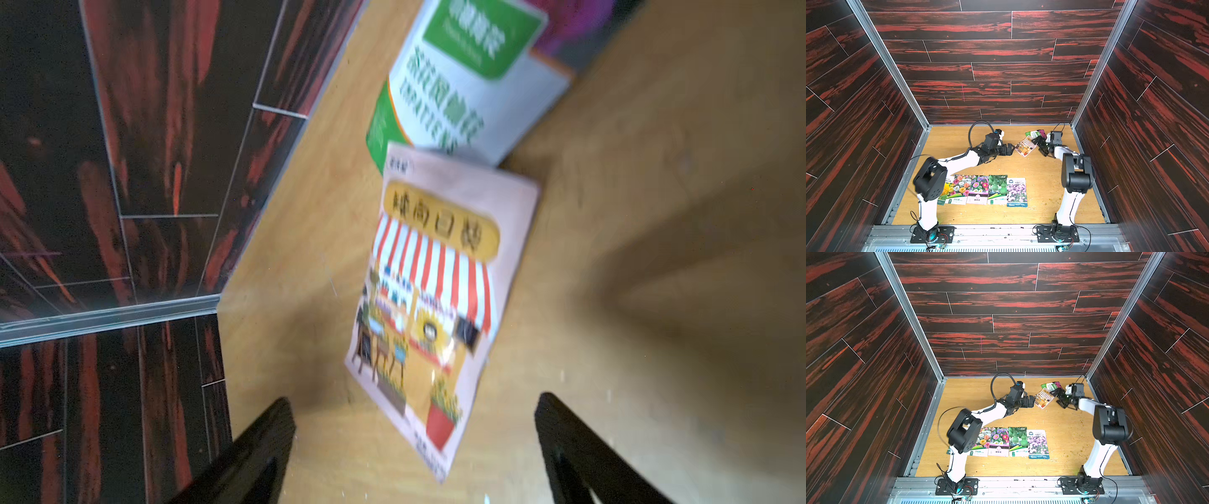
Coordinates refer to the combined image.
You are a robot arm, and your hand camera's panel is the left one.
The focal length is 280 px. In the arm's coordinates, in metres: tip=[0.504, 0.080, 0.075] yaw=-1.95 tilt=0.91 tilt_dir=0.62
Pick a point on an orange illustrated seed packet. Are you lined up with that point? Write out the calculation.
Orange illustrated seed packet: at (435, 296)
Spot straight below the gripper: (506, 358)
Offset right in the picture ≈ -0.041 m
Offset up in the picture ≈ 0.024 m
Picture right, in the arm's axes = (cos(yaw), sin(yaw)) = (cos(-1.95), sin(-1.95)) = (-0.370, -0.929)
Picture up, in the arm's axes = (-sin(yaw), cos(yaw)) = (0.929, -0.370)
Move = offset right × picture right + offset up × picture up = -0.041 × (-0.370, -0.929) + 0.024 × (0.929, -0.370) = (0.037, 0.029) m
Target = tip + move = (0.504, 0.080) + (0.037, 0.029) = (0.541, 0.109) m
Distance to move = √(0.037² + 0.029²) = 0.047 m
Lined up (within 0.02 m)? 0.047 ≥ 0.02, so no
